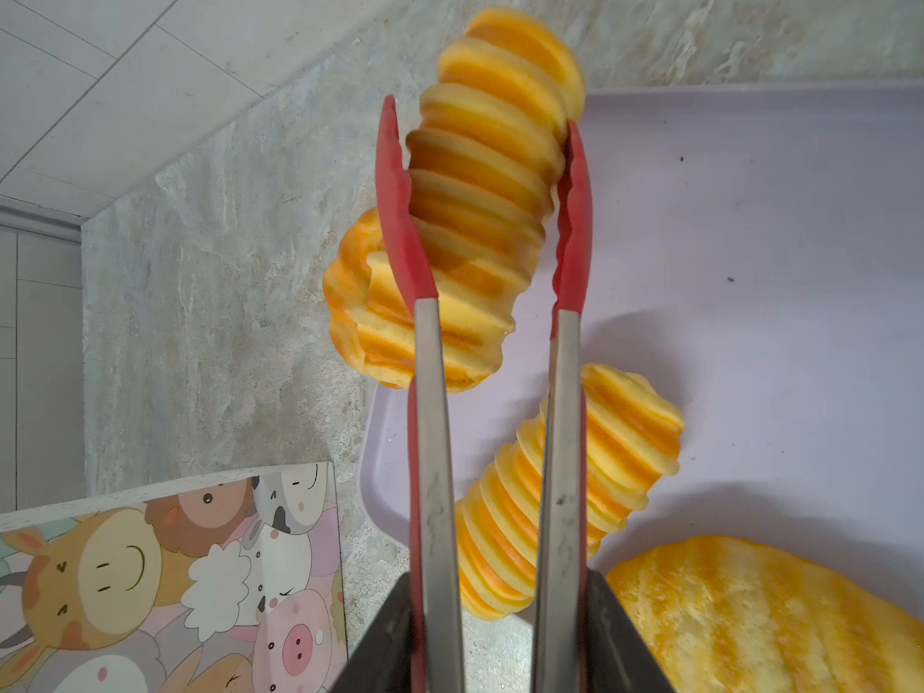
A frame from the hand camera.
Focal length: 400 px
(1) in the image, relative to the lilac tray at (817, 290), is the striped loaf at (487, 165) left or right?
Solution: left
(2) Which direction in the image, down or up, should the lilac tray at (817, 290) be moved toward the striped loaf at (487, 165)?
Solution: up
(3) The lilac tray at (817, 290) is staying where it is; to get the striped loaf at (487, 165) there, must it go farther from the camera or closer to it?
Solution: farther
